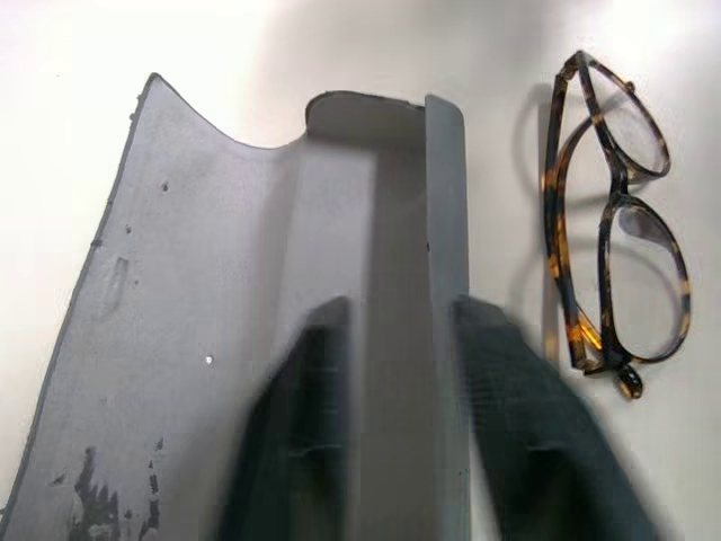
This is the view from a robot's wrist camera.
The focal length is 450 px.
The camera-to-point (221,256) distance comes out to 14.3 centimeters.
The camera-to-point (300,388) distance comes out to 7.1 centimeters.
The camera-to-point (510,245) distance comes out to 17.1 centimeters.
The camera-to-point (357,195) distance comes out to 14.9 centimeters.
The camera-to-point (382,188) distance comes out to 15.0 centimeters.
